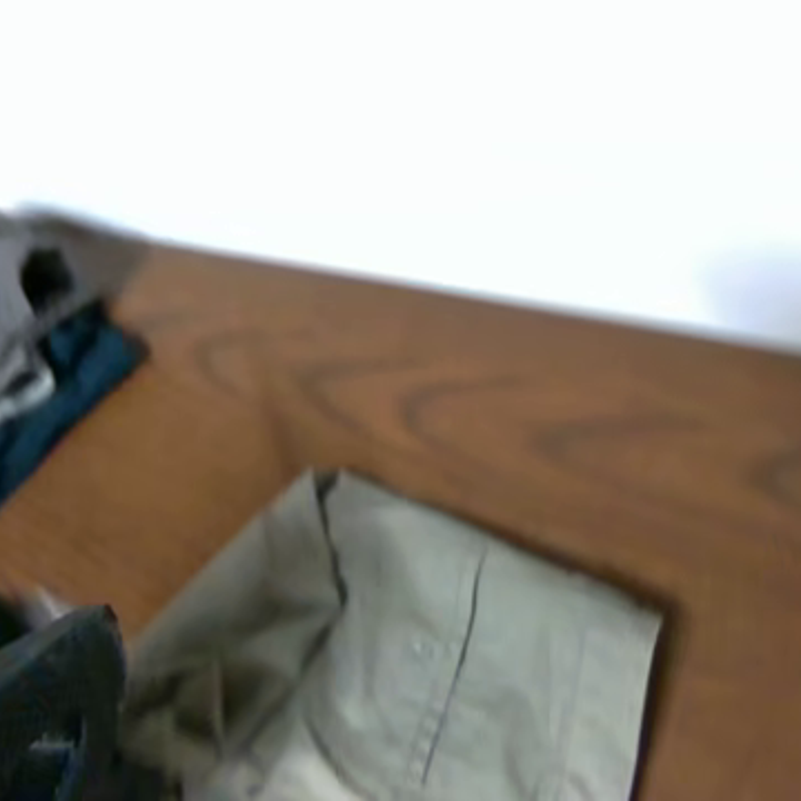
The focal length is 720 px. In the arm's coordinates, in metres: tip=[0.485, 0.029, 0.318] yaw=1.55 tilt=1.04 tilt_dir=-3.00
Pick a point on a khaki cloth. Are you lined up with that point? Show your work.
Khaki cloth: pixel (377, 659)
Spot straight below the gripper: below the picture
Offset right in the picture ≈ -0.148 m
Offset up in the picture ≈ 0.088 m
Picture right, in the arm's axes = (cos(yaw), sin(yaw)) = (cos(1.55), sin(1.55)) = (0.021, 1.000)
Picture up, in the arm's axes = (-sin(yaw), cos(yaw)) = (-1.000, 0.021)
Move = offset right × picture right + offset up × picture up = -0.148 × (0.021, 1.000) + 0.088 × (-1.000, 0.021) = (-0.091, -0.146) m
Goal = tip + move = (0.485, 0.029) + (-0.091, -0.146) = (0.394, -0.117) m
Length of the move = √((-0.091)² + (-0.146)²) = 0.172 m
Lined up (within 0.02 m)? 0.172 ≥ 0.02, so no
